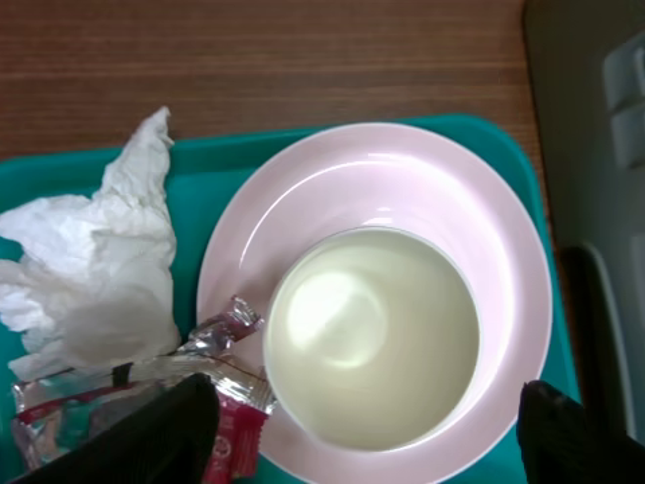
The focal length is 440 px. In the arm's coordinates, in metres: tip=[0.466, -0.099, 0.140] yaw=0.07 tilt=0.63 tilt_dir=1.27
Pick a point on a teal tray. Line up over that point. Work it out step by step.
Teal tray: pixel (214, 163)
Where the gripper would land: (301, 339)
Offset right in the picture ≈ -0.047 m
Offset up in the picture ≈ 0.089 m
Picture right, in the arm's axes = (cos(yaw), sin(yaw)) = (cos(0.07), sin(0.07)) = (0.998, 0.070)
Picture up, in the arm's axes = (-sin(yaw), cos(yaw)) = (-0.070, 0.998)
Move = offset right · picture right + offset up · picture up = -0.047 · (0.998, 0.070) + 0.089 · (-0.070, 0.998) = (-0.053, 0.086) m
Target = tip + move = (0.466, -0.099) + (-0.053, 0.086) = (0.413, -0.013) m
Distance to move = √((-0.053)² + 0.086²) = 0.101 m
Lined up before moving (within 0.02 m)? 0.101 ≥ 0.02, so no
